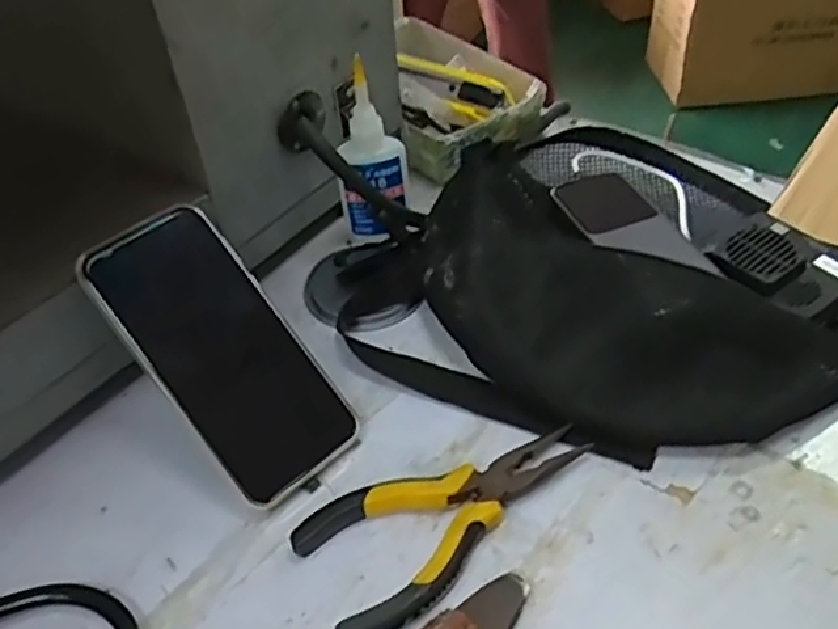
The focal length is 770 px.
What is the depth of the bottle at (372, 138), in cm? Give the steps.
Edge pixels: (358, 54), (364, 242)
Physical span parallel to the image plane: about 12.4 cm
Apparent span = sqrt((364 - 358)^2 + (242 - 54)^2) = 188 px
Distance from the camera = focal length * physical span / apparent span = 770 * 12.4 / 188 = 50.8 cm
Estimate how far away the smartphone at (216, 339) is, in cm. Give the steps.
Edge pixels: (125, 230), (309, 480)
Physical span parallel to the image plane: about 16.6 cm
Apparent span = sqrt((309 - 125)^2 + (480 - 230)^2) = 310 px
Distance from the camera = focal length * physical span / apparent span = 770 * 16.6 / 310 = 41.2 cm
